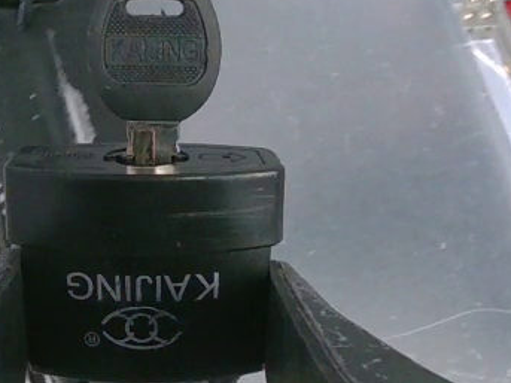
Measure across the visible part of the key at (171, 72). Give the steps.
True span ≈ 2.5 cm
Edge pixels: (91, 72), (218, 72)
Span in pixels = 218 - 91 = 127 px
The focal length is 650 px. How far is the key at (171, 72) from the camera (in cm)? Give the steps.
Distance from the camera = focal length × true span / span in pixels = 650 × 2.5 / 127 = 12.8 cm
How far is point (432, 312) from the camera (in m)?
0.529
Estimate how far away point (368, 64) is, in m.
0.592
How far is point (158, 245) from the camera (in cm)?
12.6
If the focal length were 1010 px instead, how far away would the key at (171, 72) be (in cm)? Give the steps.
Distance from the camera = focal length × true span / span in pixels = 1010 × 2.5 / 127 = 19.9 cm
